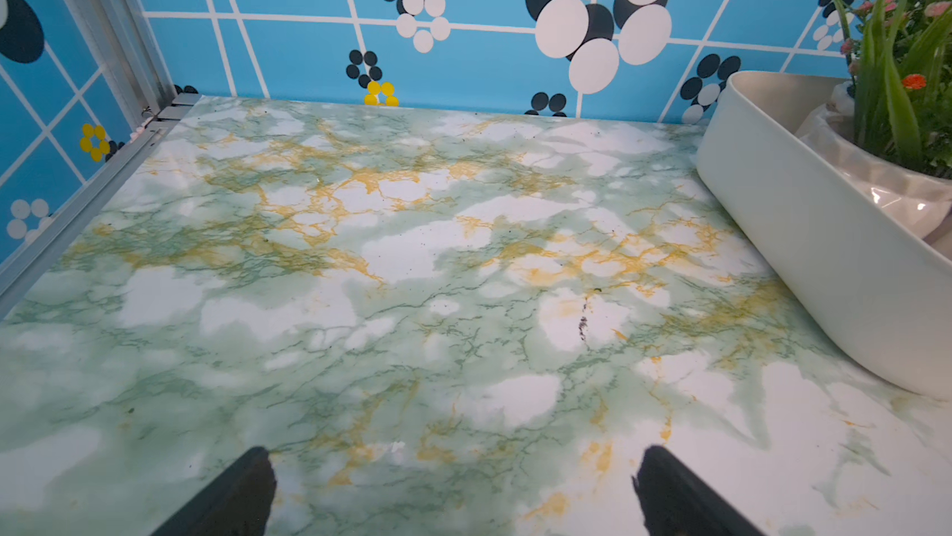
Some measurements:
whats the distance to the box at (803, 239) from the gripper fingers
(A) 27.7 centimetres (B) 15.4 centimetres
(A) 27.7 centimetres
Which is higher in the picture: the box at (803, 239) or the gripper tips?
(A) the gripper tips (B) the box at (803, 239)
(B) the box at (803, 239)
